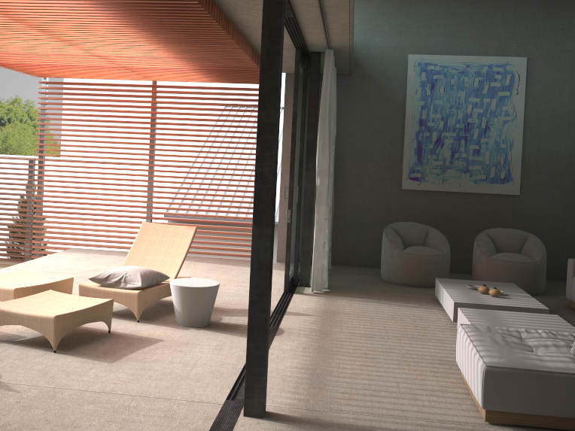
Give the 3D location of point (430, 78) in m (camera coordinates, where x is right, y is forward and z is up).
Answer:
(2.15, 10.04, 2.07)

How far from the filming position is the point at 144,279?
20.9 ft

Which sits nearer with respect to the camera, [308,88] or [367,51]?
[308,88]

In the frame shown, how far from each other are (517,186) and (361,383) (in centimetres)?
618

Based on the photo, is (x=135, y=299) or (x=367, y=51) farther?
(x=367, y=51)

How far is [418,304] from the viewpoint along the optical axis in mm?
7763

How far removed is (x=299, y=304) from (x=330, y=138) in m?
2.18

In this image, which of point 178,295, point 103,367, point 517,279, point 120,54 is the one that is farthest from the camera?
point 517,279

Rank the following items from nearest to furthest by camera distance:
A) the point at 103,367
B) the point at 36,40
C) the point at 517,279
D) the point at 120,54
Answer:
the point at 103,367
the point at 36,40
the point at 120,54
the point at 517,279

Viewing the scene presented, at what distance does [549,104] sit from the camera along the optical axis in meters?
9.94

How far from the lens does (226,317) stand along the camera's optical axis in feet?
21.9

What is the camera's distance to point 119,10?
17.9 ft

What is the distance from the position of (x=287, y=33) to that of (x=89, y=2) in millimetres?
2491

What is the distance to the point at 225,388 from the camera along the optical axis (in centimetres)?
462

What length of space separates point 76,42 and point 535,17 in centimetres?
668

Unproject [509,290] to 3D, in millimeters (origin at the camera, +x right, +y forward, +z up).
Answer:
(2447, 7539, -825)

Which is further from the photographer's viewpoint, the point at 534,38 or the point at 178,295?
the point at 534,38

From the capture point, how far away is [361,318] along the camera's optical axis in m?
6.88

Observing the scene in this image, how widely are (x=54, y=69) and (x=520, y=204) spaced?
719 cm

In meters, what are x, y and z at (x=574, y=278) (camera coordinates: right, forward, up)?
(3.29, 7.85, -0.72)

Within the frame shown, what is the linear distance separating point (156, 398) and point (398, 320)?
3194 millimetres

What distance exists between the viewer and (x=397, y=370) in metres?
5.20

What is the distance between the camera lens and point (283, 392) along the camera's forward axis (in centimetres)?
456
